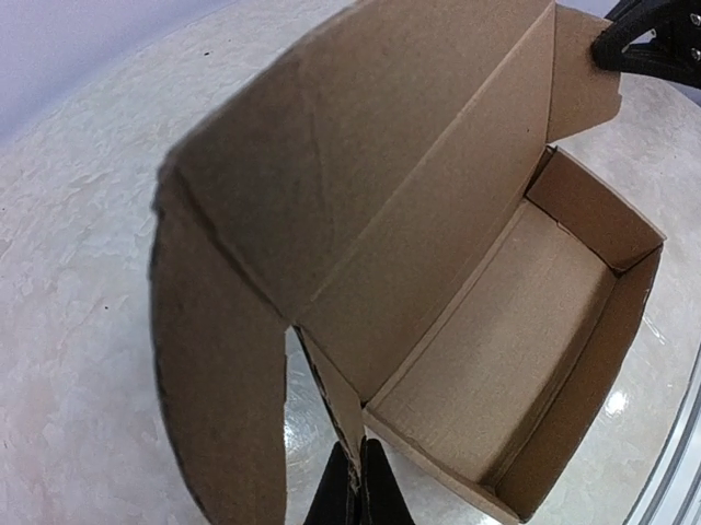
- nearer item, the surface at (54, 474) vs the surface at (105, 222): The surface at (54, 474).
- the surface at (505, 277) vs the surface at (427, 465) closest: The surface at (427, 465).
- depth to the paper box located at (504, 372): 0.199 m.
